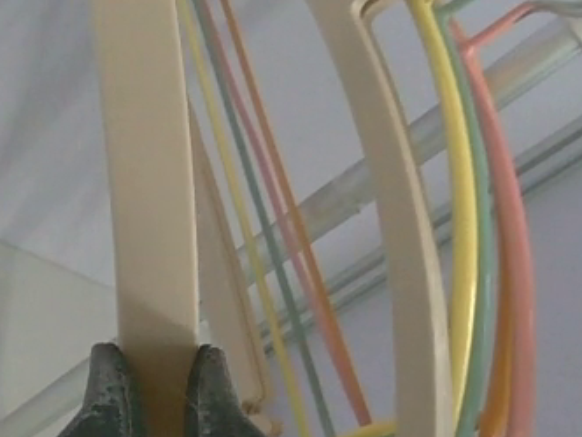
**Of pixel <488, 420> and pixel <361, 260>, which one is farther from the camera?**
Pixel <361, 260> is deeper.

**What's the front-to-back distance from pixel <56, 106> to pixel <519, 132>, relative to the camera in millimetres?**
153 mm.

**how far away is pixel <503, 190> from the camera in this shot
(in millimetres)**
322 mm from the camera.

**Estimate the real-world distance between pixel <361, 260> and pixel <519, 132>. (in millimetres)**
~211 mm

**Pixel <551, 137> is further than pixel <132, 315> by how much in millimetres?**
Around 652 mm, I think.

